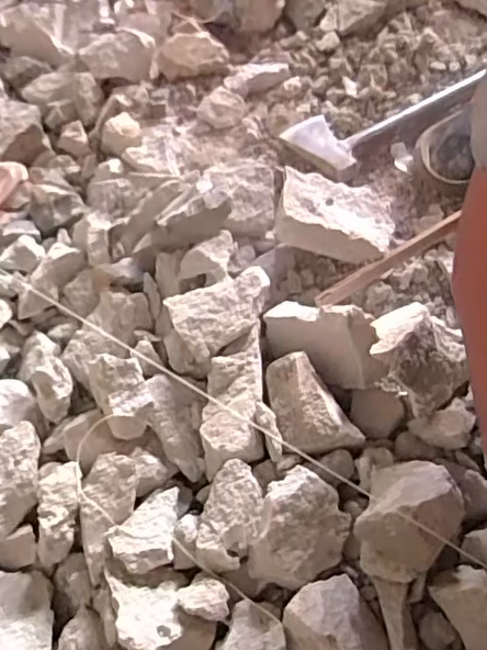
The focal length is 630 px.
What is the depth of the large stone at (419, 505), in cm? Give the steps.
Edges: (408, 461), (408, 582)
Actual size ≈ 8.5 cm
Size in pixels = 582 - 461 = 121 px
Distance from the camera = focal length · actual size / size in pixels = 630 · 8.5 / 121 = 44.3 cm
